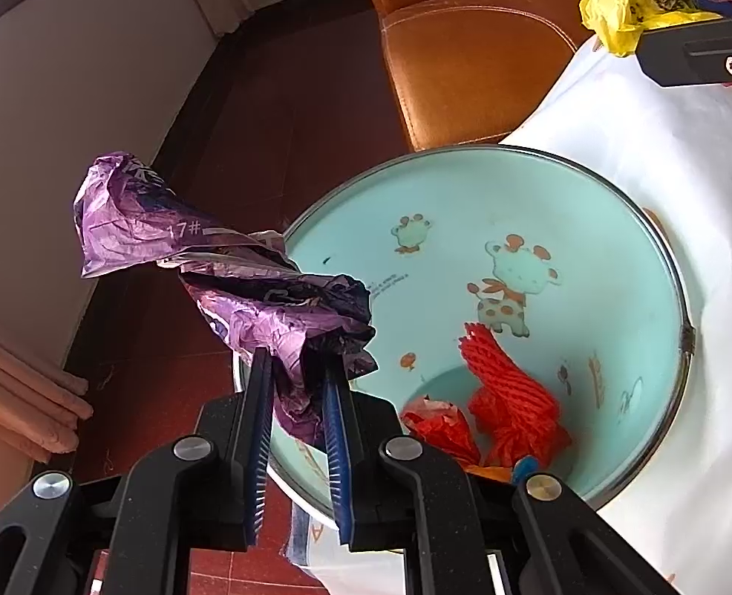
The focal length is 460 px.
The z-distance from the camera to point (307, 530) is 37.1cm.
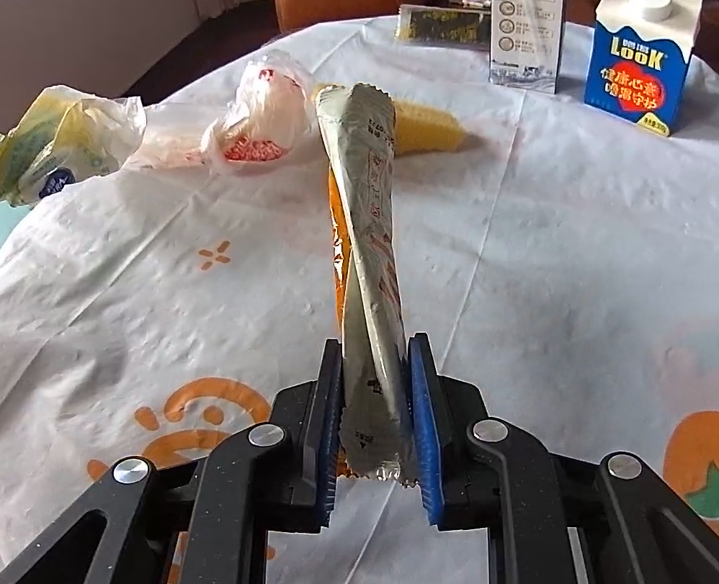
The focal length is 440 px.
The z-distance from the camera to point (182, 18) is 195.9cm.
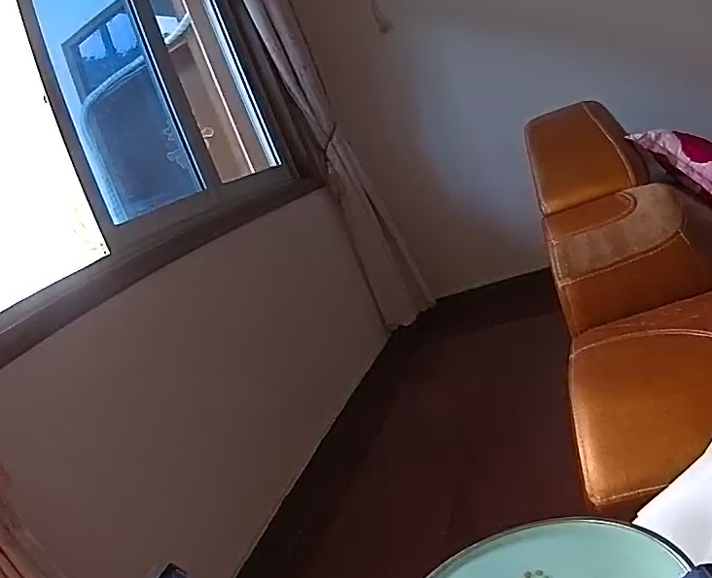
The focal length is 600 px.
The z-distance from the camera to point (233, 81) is 245.2cm.
